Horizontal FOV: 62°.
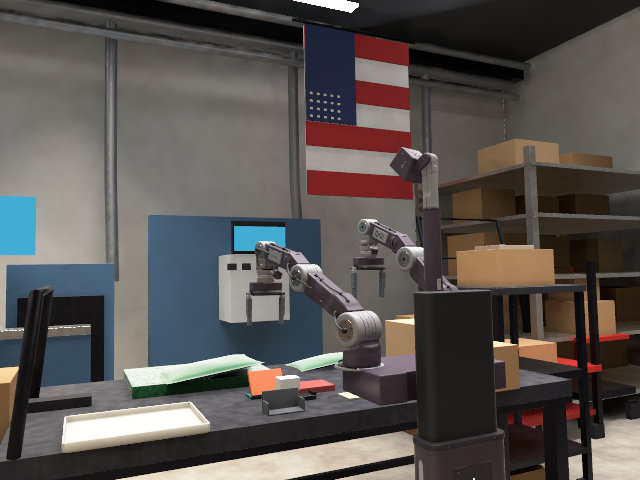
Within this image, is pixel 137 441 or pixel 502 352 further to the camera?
pixel 502 352

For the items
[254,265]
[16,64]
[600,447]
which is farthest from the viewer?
[16,64]

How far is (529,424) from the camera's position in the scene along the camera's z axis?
12.758ft

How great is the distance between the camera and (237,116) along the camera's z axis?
6.29 m

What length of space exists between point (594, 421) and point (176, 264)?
3764 millimetres

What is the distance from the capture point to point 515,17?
6.33 m

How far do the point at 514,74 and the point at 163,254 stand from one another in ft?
18.23

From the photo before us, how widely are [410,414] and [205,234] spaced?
340.2 centimetres

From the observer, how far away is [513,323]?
365.4cm

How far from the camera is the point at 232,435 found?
66.88 inches

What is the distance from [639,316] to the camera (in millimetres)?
5713

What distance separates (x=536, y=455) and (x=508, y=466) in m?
0.26

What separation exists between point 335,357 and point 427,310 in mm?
1466

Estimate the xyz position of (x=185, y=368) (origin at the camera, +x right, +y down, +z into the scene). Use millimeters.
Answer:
(-583, 557, 2291)

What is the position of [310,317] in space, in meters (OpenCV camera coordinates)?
(-0.097, 0.790, 5.382)

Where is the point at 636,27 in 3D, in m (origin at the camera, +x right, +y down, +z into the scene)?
(3.686, -2.475, 6.152)

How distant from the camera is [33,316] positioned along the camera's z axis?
1.49m

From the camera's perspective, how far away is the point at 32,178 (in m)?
5.35

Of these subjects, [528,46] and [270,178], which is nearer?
[270,178]

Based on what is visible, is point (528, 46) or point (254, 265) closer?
point (254, 265)

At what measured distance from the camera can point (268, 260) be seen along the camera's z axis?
6.176 feet

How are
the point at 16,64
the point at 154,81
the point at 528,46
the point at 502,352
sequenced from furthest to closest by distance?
the point at 528,46 > the point at 154,81 > the point at 16,64 > the point at 502,352

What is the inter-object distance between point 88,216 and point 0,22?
2.11 metres
